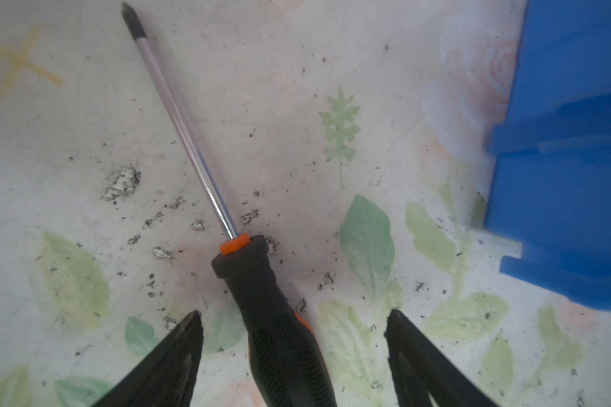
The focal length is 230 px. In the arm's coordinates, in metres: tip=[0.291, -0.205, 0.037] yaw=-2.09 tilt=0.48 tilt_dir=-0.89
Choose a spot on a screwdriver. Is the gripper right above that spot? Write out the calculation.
Screwdriver: at (274, 316)
Where the gripper would land: (292, 322)
Offset right in the image ~ -0.008 m
Offset up in the image ~ 0.004 m
Image right, in the arm's axes = (cos(yaw), sin(yaw)) = (cos(-2.09), sin(-2.09)) = (-0.496, -0.868)
Image up, in the arm's axes = (-sin(yaw), cos(yaw)) = (0.868, -0.496)
Move = offset right * image right + offset up * image up = -0.008 * (-0.496, -0.868) + 0.004 * (0.868, -0.496) = (0.007, 0.005) m
Target = tip + move = (0.291, -0.205) + (0.007, 0.005) = (0.298, -0.200) m
Length of the move = sqrt(0.007**2 + 0.005**2) = 0.009 m
Lined up (within 0.02 m)? 0.009 < 0.02, so yes
